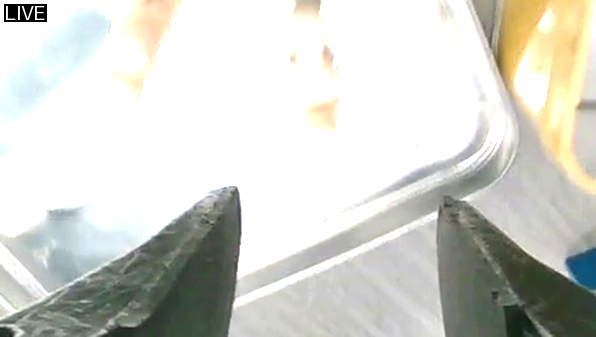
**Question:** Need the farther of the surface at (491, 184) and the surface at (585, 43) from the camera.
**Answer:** the surface at (491, 184)

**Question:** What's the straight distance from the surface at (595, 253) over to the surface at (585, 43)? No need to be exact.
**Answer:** 13 centimeters

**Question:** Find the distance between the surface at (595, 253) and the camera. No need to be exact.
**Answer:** 27 centimeters

